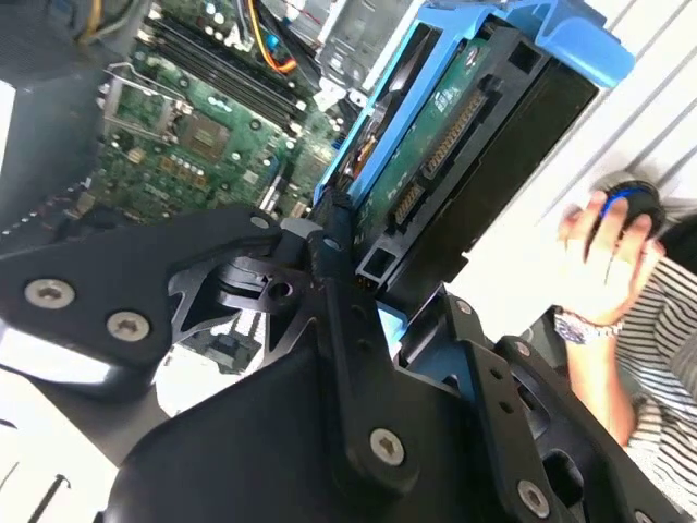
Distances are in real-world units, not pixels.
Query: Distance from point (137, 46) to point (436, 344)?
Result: Approximately 40.9 centimeters
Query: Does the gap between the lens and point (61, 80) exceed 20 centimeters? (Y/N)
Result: Y
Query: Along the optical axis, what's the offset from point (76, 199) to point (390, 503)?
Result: Approximately -37.3 centimeters
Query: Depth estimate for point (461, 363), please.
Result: Approximately 9.8 centimeters
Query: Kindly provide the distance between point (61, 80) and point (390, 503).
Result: Approximately 38.2 centimeters
